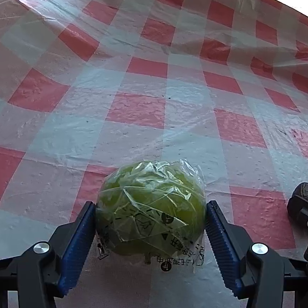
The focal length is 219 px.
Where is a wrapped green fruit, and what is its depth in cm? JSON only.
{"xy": [149, 211], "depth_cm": 9.0}
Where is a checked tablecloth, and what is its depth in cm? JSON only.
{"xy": [86, 101], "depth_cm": 22.6}
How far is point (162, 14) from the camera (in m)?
0.368
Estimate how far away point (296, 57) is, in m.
0.391
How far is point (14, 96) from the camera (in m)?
0.203
